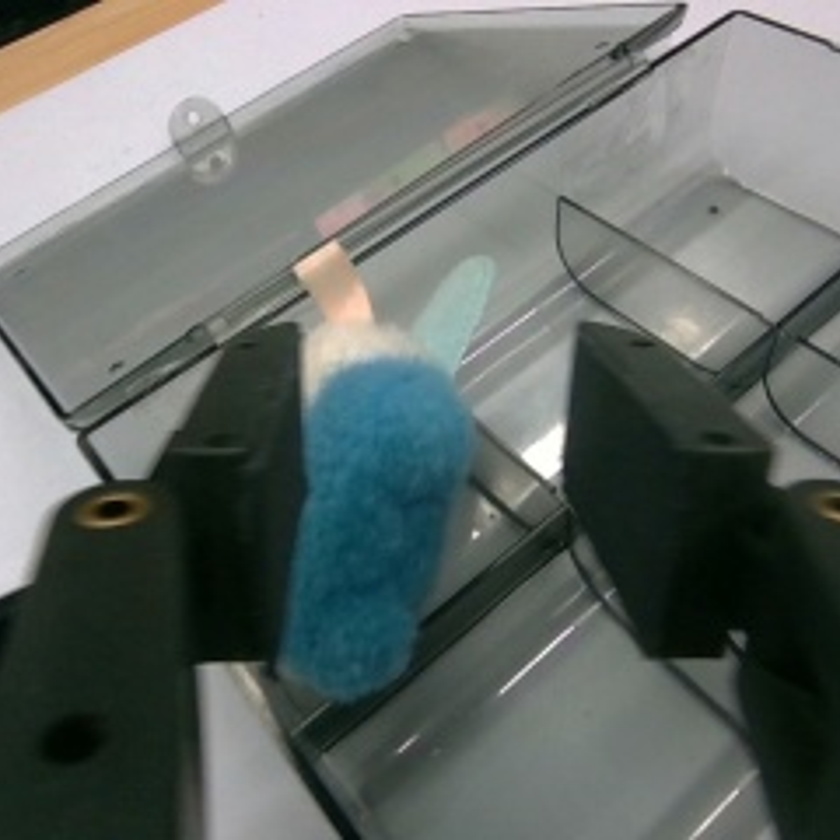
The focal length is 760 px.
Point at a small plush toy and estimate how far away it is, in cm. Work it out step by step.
Position in the image: (386, 421)
Edges: (374, 690), (394, 326)
Apparent size = √((394 − 374)² + (690 − 326)²) = 365 px
Actual size ≈ 6.3 cm
Depth = focal length × actual size ÷ apparent size = 760 × 6.3 ÷ 365 = 13.1 cm
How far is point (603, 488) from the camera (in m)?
0.10
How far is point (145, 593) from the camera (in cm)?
6.3
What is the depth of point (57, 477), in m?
0.19
